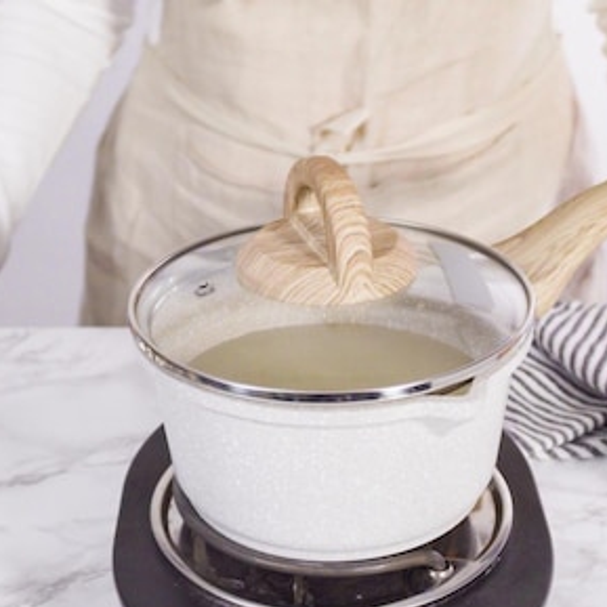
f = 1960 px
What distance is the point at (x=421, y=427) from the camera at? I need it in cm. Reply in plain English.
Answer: The camera sees the point at (x=421, y=427) at a depth of 83.5 cm.
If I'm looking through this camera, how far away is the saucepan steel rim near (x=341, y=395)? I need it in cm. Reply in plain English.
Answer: The saucepan steel rim near (x=341, y=395) sits 81.0 cm from the camera.
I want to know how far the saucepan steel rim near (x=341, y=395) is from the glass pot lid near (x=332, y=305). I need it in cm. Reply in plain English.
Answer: In the real scene, the saucepan steel rim near (x=341, y=395) and the glass pot lid near (x=332, y=305) are separated by 7.3 cm, point to point.
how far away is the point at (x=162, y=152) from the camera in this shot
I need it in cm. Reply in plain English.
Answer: Looking through the camera, the point at (x=162, y=152) is about 140.3 cm away.
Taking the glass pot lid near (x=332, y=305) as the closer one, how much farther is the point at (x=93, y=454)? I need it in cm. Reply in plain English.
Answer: The front-to-back separation from the glass pot lid near (x=332, y=305) back to the point at (x=93, y=454) is 21.9 cm.
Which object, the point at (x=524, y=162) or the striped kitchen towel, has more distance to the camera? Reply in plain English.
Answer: Between the point at (x=524, y=162) and the striped kitchen towel, the one lying at greater depth is the point at (x=524, y=162).
